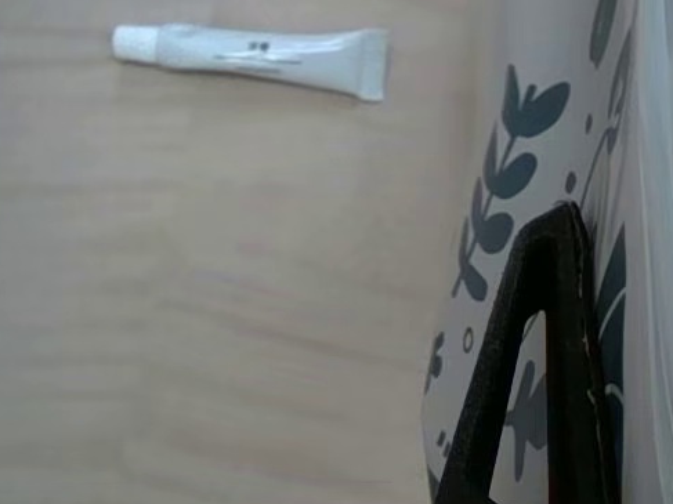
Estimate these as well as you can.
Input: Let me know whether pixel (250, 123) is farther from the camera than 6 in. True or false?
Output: true
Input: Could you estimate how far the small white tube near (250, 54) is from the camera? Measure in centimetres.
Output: approx. 26.1 cm
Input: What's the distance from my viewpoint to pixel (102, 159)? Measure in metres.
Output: approx. 0.261 m
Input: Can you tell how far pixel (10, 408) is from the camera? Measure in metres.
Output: approx. 0.240 m
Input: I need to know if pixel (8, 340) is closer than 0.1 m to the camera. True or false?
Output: false
